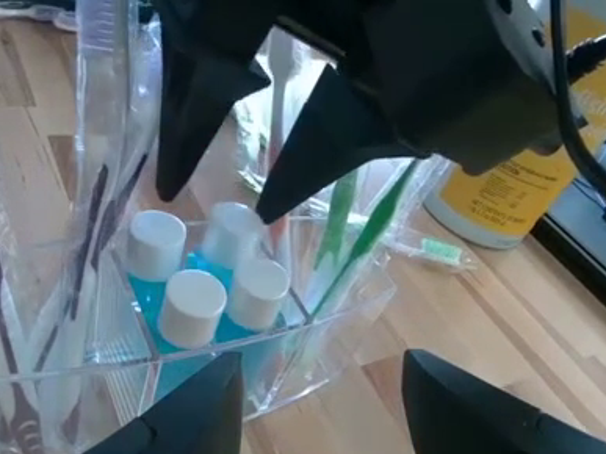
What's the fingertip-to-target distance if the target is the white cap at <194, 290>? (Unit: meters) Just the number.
0.088
